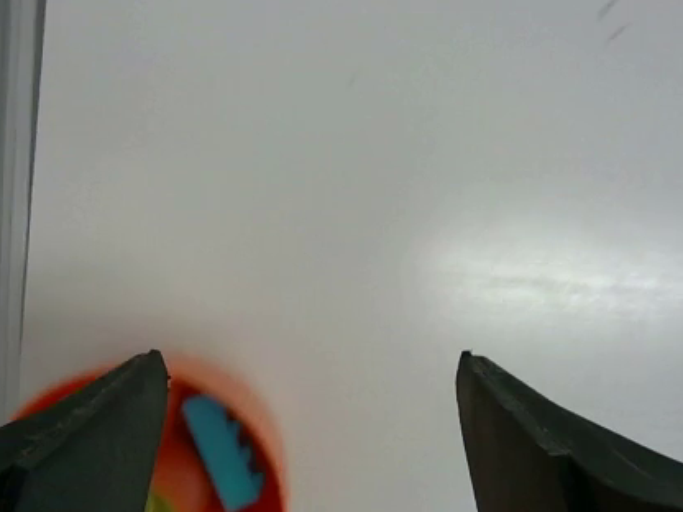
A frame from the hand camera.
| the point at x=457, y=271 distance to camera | 39 centimeters |
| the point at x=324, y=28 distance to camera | 39 centimeters |
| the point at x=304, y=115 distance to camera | 39 centimeters |
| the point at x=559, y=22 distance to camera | 40 centimeters |
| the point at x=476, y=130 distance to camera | 39 centimeters |
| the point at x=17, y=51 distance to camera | 40 centimeters |
